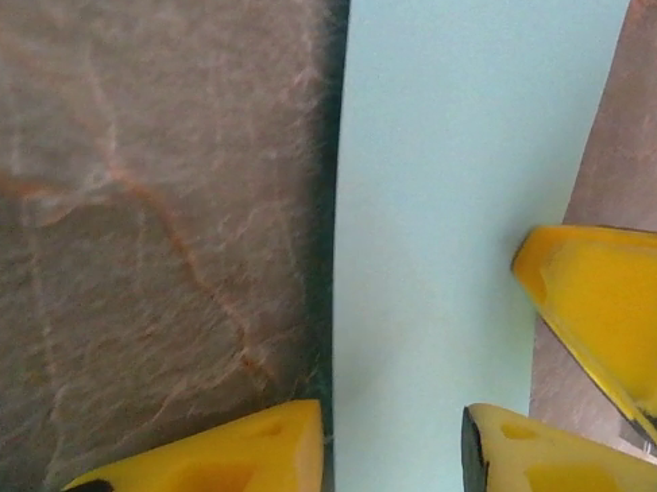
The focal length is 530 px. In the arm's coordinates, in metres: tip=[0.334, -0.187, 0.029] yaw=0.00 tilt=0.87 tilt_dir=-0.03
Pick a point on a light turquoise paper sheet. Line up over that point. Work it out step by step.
Light turquoise paper sheet: pixel (486, 16)
Where the gripper would land: (336, 394)
Error right in the picture ≈ 0.045 m
Error up in the picture ≈ 0.065 m
Picture right, in the arm's axes = (cos(yaw), sin(yaw)) = (cos(0.00), sin(0.00)) = (1.000, 0.000)
Picture up, in the arm's axes = (-sin(yaw), cos(yaw)) = (0.000, 1.000)
Move = error right · picture right + error up · picture up = 0.045 · (1.000, 0.000) + 0.065 · (0.000, 1.000) = (0.045, 0.065) m
Goal = tip + move = (0.334, -0.187) + (0.045, 0.065) = (0.379, -0.122) m
Distance to move = √(0.045² + 0.065²) = 0.079 m
Lined up before the move (within 0.02 m)? 0.079 ≥ 0.02, so no
